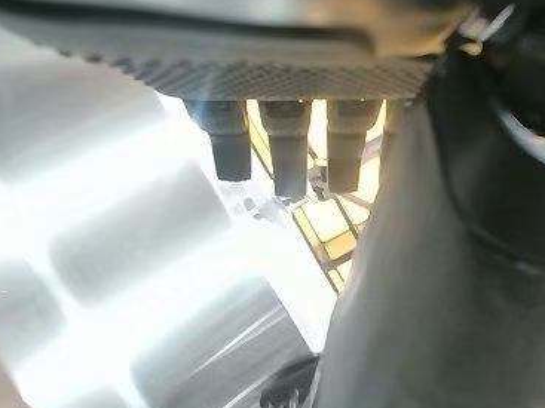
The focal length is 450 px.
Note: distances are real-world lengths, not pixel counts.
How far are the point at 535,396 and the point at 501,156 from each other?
0.035 metres

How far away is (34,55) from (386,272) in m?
0.506

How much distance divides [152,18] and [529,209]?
5.0cm

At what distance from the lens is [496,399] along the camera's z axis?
0.058 metres

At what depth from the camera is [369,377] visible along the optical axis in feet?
0.225

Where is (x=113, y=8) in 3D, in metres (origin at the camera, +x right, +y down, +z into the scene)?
(-0.018, -0.023, 0.058)

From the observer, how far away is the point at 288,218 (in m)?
0.501

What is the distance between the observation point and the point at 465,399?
59 mm

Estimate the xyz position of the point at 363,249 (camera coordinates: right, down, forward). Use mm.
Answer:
(14, 7, 69)

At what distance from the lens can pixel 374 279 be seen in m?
0.065

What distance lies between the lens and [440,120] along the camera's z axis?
0.053 metres

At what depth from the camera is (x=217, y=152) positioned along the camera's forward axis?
0.138 meters

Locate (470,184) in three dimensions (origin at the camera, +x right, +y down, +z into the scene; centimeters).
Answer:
(2.3, -0.2, 5.0)

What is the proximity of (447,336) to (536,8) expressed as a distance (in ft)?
0.137

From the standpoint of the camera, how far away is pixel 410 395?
6.4 centimetres

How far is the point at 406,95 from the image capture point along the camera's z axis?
0.089 m

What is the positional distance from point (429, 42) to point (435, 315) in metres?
0.036
